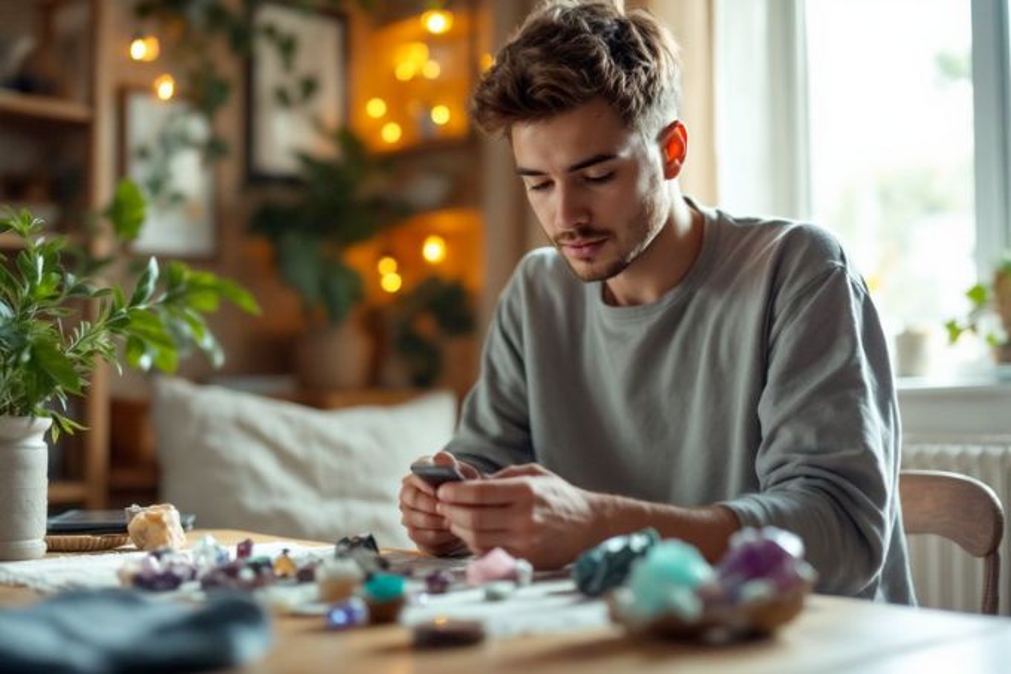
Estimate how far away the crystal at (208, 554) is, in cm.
110.1
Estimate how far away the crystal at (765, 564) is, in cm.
77.7
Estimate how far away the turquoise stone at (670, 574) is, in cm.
75.0
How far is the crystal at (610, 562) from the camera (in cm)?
92.0
